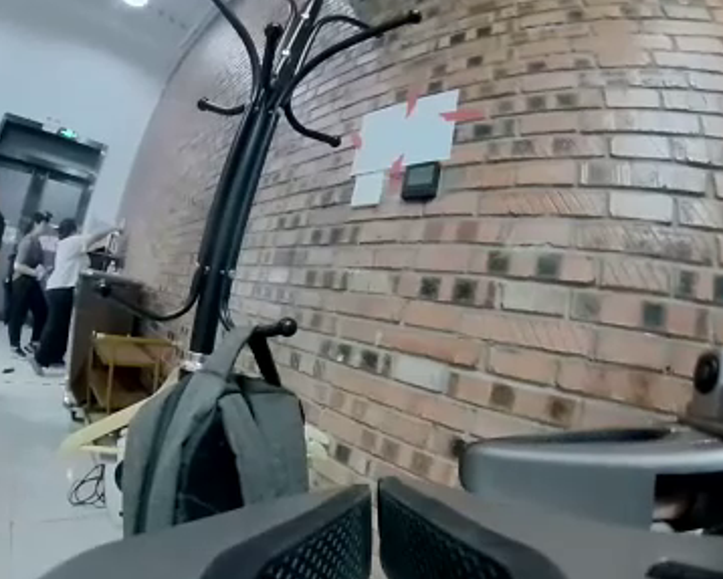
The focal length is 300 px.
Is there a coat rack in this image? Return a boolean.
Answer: true
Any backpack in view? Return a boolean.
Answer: true
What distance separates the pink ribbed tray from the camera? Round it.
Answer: no pink ribbed tray in view
